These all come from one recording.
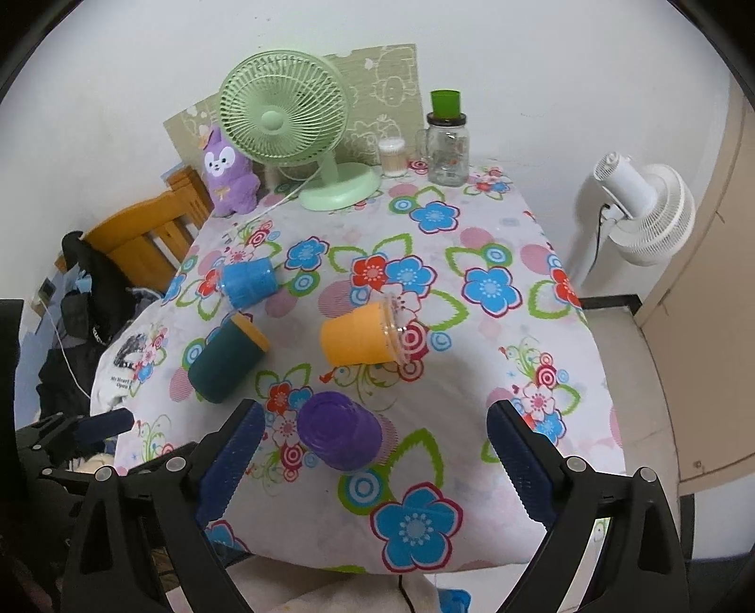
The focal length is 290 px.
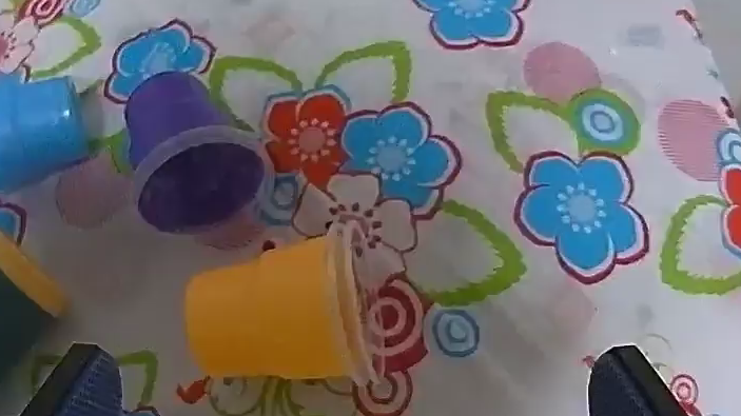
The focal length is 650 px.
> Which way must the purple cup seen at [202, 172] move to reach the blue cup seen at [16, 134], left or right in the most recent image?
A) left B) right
A
